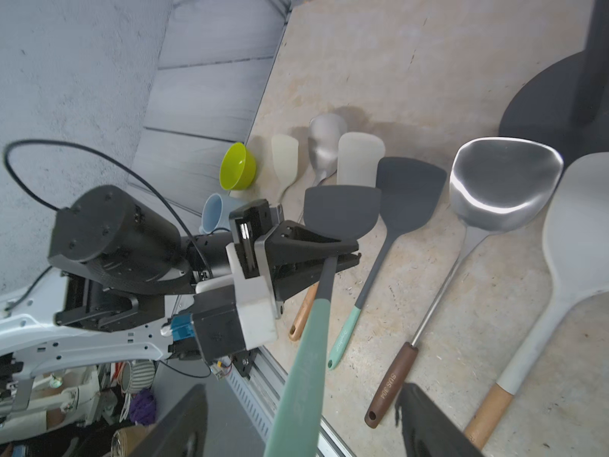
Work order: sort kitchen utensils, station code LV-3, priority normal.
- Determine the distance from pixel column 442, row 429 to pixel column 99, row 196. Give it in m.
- 0.236 m.
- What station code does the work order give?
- LV-3
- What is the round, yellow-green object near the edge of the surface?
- A small bowl
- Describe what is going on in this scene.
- A robot arm with a dark gripper is holding a spatula with a grey head and a mint green handle. Several other spatulas and turners are laid out on a pale, speckled surface, with a few small containers near the edge. The view is tilted, and cables and other equipment can be seen to one side.
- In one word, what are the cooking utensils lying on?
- Table
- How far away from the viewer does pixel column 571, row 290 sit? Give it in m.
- 0.237 m.
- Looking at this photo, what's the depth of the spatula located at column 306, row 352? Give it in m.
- 0.122 m.
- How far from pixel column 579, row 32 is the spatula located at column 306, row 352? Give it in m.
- 0.425 m.
